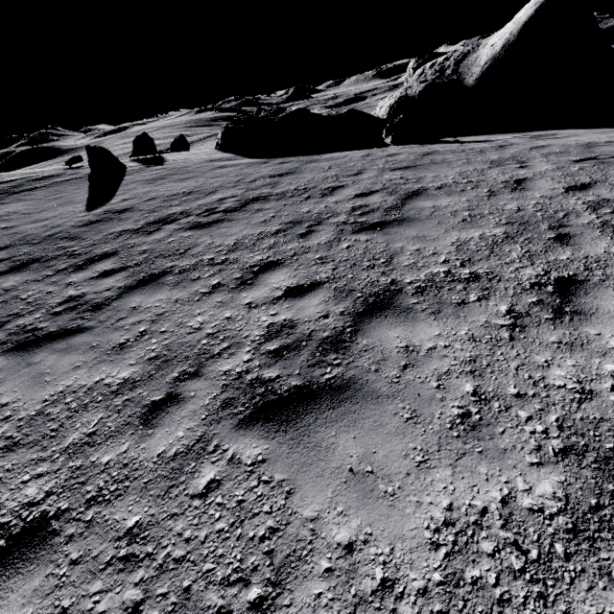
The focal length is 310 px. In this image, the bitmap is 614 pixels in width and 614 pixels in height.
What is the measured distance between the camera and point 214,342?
3848 millimetres

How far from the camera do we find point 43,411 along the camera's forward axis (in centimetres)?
338

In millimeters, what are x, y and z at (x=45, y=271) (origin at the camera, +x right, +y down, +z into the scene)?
(-5672, -780, 6660)

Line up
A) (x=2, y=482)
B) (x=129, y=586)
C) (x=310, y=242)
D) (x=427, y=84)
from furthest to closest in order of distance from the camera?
(x=427, y=84) > (x=310, y=242) > (x=2, y=482) > (x=129, y=586)

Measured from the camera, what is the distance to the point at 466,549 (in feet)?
6.16

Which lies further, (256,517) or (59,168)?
(59,168)

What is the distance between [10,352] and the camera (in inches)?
173

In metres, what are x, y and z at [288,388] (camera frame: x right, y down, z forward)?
(-0.19, 0.82, 3.10)

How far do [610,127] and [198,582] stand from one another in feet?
62.3

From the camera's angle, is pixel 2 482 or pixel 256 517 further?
pixel 2 482

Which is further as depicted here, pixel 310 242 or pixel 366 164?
pixel 366 164

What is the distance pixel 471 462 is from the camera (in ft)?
7.42

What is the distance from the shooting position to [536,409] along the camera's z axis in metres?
2.51

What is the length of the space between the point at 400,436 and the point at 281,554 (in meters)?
1.20

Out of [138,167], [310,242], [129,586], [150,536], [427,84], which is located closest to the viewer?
[129,586]

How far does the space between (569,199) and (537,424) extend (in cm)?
516

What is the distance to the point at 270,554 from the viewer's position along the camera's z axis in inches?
79.3

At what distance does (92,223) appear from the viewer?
8.99 meters

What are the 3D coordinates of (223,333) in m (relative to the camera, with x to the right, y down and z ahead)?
(-1.09, 0.34, 3.97)

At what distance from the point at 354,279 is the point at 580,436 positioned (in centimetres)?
293

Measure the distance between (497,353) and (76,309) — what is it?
610 centimetres

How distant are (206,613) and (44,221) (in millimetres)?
12154

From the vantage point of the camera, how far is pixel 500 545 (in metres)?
1.87
